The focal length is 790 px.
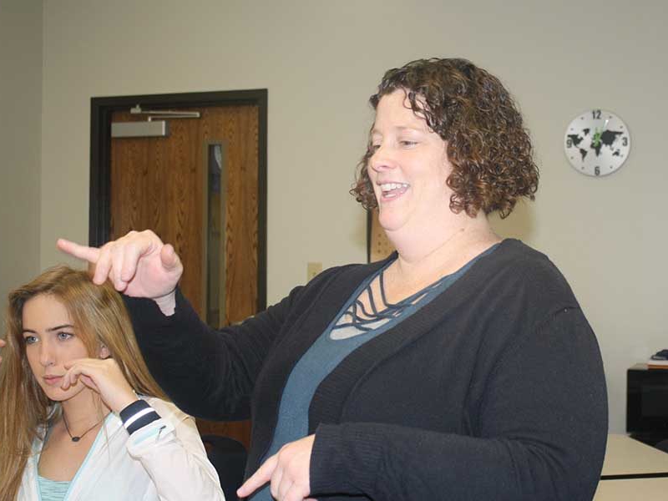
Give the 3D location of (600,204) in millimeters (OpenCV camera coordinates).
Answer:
(1398, -243, 4154)

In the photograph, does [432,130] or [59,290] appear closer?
[432,130]

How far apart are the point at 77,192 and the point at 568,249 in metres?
2.92

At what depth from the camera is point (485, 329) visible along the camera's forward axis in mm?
1012

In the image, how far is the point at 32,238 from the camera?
4871 millimetres

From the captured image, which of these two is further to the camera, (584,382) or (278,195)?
(278,195)

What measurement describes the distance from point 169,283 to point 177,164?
3.70m

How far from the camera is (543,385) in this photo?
924 millimetres

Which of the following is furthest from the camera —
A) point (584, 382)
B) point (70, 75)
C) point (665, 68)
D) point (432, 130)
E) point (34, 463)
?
point (70, 75)

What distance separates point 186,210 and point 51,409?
2.67m

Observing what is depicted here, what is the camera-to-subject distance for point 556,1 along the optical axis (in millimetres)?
4194

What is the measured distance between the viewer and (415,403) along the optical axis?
102cm

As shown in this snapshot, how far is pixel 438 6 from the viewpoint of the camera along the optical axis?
4.31 m

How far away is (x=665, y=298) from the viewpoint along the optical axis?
4075mm

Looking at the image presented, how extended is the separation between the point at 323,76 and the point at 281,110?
1.00 ft

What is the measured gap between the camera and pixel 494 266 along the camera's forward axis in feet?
3.59

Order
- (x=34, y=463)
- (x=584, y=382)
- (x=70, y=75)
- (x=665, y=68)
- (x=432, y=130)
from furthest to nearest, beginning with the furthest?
(x=70, y=75) → (x=665, y=68) → (x=34, y=463) → (x=432, y=130) → (x=584, y=382)

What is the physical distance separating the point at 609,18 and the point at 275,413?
3.60 metres

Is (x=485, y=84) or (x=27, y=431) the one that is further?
(x=27, y=431)

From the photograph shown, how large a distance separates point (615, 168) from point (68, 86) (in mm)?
3245

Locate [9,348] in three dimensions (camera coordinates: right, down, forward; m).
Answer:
(-0.87, 0.26, 2.14)

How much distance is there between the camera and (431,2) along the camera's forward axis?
432cm

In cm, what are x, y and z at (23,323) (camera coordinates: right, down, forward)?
(-82, 19, 210)
